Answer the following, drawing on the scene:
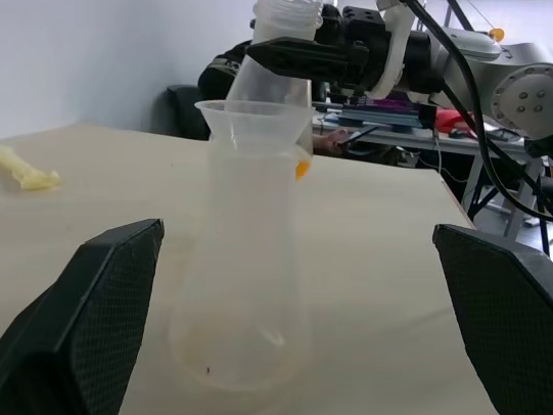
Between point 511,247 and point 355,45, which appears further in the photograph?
point 355,45

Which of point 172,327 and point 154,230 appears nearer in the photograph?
point 154,230

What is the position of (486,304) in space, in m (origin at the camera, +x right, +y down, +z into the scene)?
(0.040, 0.019, 0.078)

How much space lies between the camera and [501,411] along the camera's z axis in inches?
2.88

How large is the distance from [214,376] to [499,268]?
17.2 cm

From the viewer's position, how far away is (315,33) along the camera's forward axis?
0.889ft

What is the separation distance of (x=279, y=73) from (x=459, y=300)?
21.5 centimetres

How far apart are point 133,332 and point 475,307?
0.225ft

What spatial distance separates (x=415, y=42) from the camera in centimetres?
29.2

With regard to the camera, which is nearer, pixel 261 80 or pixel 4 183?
pixel 261 80

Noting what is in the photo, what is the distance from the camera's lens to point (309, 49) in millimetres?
261

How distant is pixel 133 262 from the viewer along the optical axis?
0.258ft

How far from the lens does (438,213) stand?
517mm

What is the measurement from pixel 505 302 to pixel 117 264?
0.228ft

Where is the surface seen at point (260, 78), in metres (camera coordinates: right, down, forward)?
(-0.011, -0.089, 0.278)

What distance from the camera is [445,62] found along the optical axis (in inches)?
11.57

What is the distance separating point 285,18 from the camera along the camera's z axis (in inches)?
10.20
